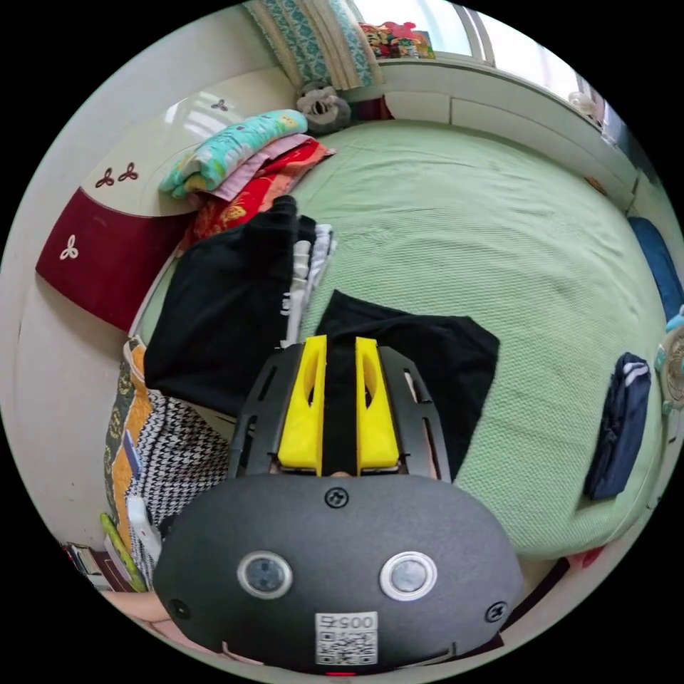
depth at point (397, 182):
474 mm.
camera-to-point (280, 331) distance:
302 mm.
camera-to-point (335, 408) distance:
315 mm.
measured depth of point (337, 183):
544 mm.
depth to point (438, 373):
295 mm.
